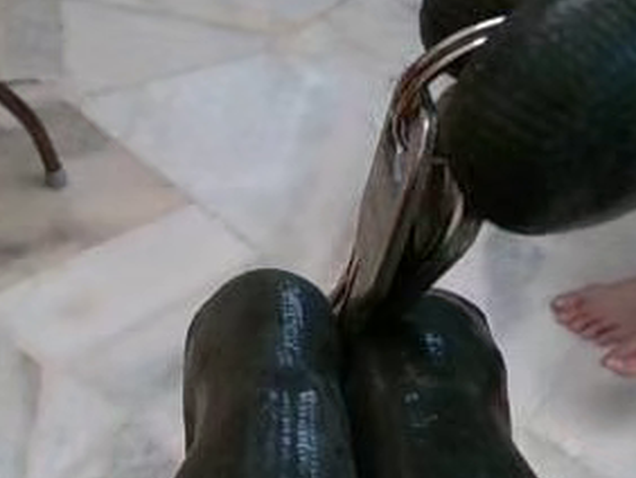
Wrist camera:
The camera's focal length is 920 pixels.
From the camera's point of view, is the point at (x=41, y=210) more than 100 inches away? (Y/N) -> N.
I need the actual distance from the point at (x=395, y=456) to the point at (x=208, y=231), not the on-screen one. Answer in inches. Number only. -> 41.2
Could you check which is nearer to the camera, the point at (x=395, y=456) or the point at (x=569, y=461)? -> point at (x=395, y=456)
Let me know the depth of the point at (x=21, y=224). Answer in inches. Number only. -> 41.2
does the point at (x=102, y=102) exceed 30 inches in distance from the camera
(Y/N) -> Y.
